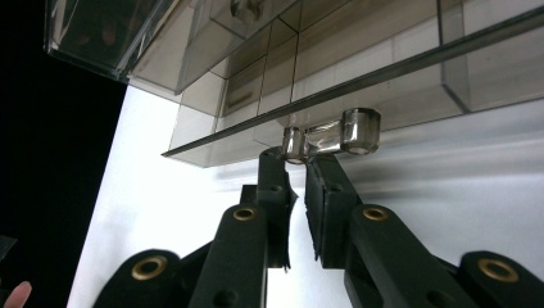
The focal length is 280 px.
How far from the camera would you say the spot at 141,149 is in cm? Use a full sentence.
The camera sees the spot at 141,149 at a depth of 36.3 cm.
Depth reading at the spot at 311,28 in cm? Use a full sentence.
Measured from the camera, the spot at 311,28 is 13.9 cm away.
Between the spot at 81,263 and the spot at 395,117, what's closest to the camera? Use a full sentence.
Out of the spot at 81,263 and the spot at 395,117, closest to the camera is the spot at 395,117.
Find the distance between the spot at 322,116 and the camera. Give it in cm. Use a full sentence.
Relative to the camera, the spot at 322,116 sits at a depth of 8.2 cm.
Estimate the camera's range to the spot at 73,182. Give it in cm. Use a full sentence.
From where the picture was taken, the spot at 73,182 is about 52.8 cm away.
